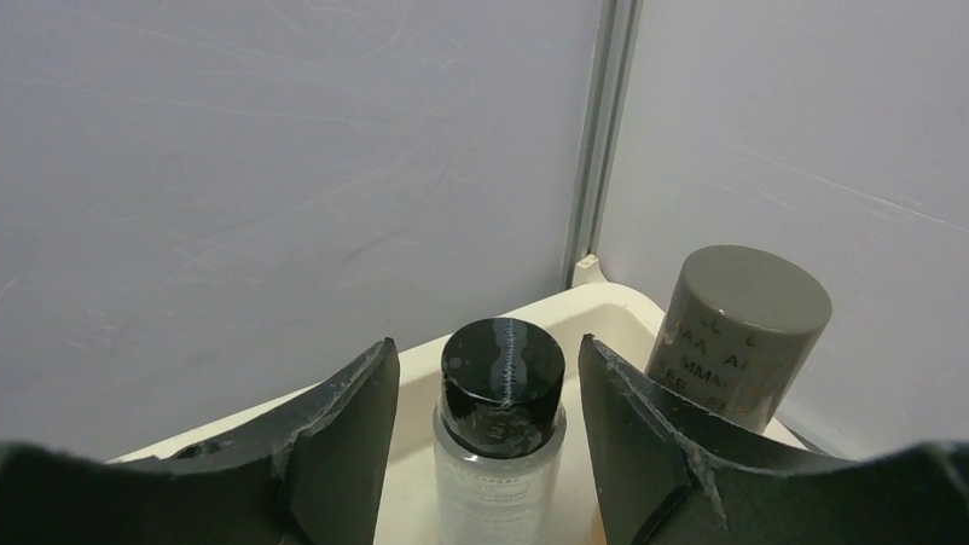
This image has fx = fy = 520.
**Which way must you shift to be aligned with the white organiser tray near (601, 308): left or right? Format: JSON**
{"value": "right"}

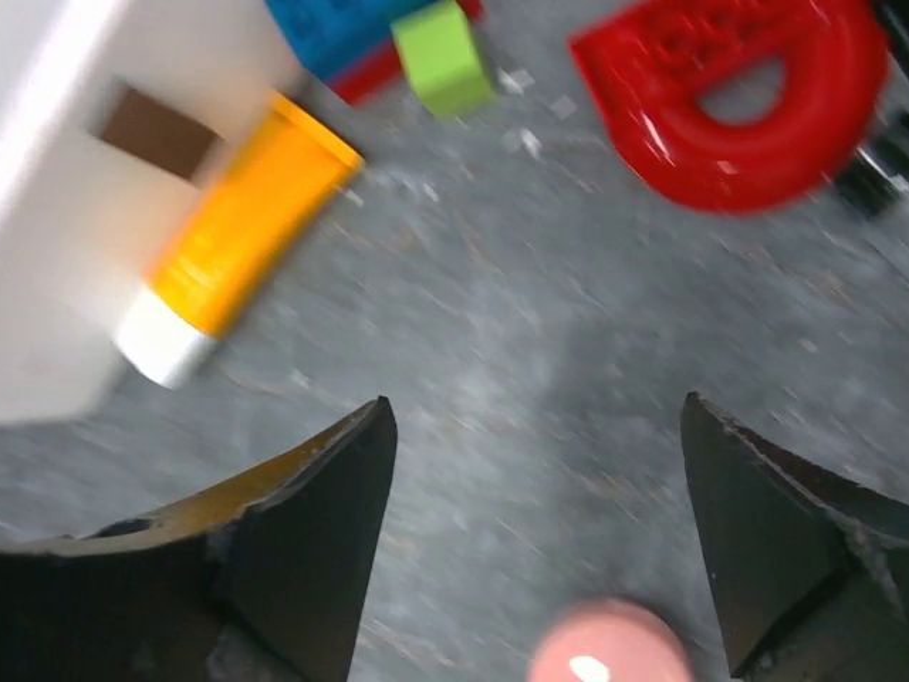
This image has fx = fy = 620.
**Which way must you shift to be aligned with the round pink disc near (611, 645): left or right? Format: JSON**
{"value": "right"}

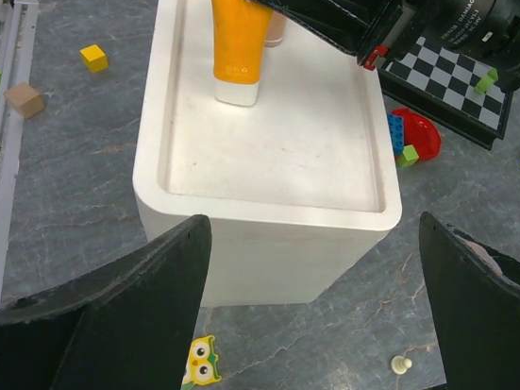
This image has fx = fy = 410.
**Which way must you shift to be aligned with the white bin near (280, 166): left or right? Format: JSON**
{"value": "left"}

